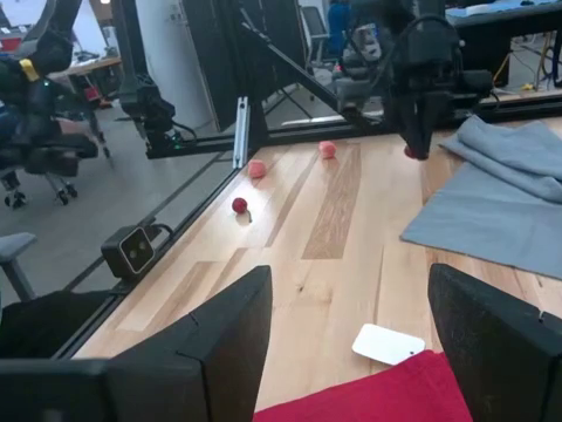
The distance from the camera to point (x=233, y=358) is 7.2 centimeters.
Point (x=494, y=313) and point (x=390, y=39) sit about 43.5 centimeters from each other.
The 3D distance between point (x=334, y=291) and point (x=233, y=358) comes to 30.0 centimeters.
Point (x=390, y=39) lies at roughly 43.4 centimeters from the camera.
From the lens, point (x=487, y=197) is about 44.1 centimeters away.
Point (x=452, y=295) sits 8.6 centimeters from the camera.
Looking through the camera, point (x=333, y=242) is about 43.6 centimeters away.
